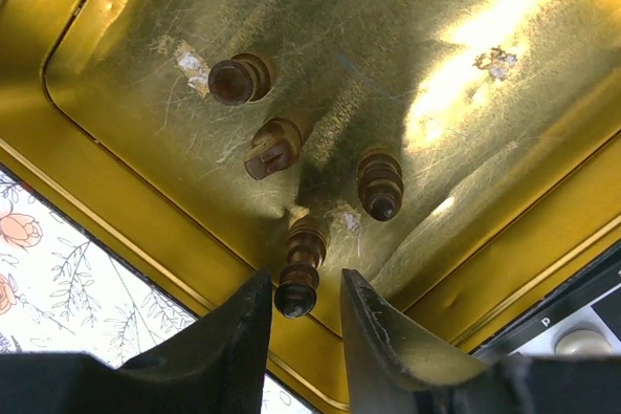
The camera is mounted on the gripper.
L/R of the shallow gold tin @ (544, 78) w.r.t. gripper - right
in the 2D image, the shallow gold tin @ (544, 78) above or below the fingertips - above
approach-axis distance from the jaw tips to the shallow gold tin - 5 cm
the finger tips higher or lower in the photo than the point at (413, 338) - higher
